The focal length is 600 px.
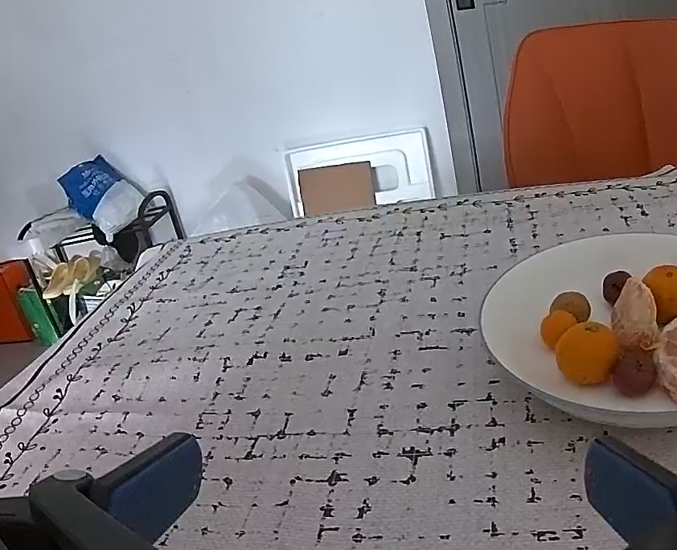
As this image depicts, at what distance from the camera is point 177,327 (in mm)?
541

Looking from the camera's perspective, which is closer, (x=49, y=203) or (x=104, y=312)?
(x=104, y=312)

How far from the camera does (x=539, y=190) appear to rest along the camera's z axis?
63.8cm

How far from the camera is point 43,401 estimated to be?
0.47 m

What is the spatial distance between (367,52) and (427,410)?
162.2 cm

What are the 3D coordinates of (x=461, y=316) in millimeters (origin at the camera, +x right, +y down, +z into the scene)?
(92, 31, 440)

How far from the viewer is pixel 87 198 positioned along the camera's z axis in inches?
77.52

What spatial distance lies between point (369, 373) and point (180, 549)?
0.581 feet

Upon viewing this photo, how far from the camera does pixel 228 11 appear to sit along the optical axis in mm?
1800

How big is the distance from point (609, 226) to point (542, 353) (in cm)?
21.3

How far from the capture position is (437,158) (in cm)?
188.9

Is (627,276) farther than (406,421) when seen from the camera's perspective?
Yes

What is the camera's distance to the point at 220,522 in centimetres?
31.1

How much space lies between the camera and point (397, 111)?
1.85m

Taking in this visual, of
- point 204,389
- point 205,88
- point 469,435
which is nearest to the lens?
point 469,435

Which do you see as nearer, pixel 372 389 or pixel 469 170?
pixel 372 389

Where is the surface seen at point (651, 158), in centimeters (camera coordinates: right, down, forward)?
(48.5, -18.7, 83.5)

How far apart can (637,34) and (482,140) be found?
39.72 inches

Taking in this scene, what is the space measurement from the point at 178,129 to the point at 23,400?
1.69m

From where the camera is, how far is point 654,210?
520 mm

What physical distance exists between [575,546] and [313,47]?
1.79 metres

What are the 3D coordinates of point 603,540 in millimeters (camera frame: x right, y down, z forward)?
(122, 124, 240)

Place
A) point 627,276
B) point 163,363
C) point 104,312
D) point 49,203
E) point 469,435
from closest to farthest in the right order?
point 469,435, point 627,276, point 163,363, point 104,312, point 49,203
